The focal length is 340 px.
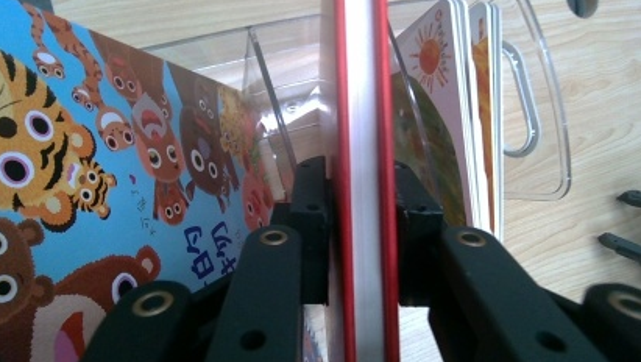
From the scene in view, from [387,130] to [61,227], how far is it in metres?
0.087

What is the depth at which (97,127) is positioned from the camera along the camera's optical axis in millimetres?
110

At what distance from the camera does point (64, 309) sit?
0.083 m

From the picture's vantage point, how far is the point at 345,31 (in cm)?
7.6

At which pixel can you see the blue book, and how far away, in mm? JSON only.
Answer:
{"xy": [103, 150], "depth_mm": 110}

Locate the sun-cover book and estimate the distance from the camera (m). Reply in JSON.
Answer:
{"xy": [434, 111], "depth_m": 0.221}

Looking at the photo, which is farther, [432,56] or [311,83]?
[311,83]

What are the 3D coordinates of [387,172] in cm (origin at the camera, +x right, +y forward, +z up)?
(1.5, 7.5, 0.2)

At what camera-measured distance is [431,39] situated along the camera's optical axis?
8.54 inches

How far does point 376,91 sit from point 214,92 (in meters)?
0.170

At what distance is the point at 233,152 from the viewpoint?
0.227 meters

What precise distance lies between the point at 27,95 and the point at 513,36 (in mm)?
245

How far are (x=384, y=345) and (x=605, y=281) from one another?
1.533ft

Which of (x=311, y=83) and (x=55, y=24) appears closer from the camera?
(x=55, y=24)

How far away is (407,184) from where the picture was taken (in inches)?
3.67

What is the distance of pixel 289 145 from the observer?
0.177m

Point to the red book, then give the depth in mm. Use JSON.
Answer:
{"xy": [364, 111], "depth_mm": 76}

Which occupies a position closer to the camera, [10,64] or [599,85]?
[10,64]

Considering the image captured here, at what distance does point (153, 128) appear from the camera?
142mm

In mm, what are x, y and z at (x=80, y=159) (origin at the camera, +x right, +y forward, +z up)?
(-72, 99, 6)
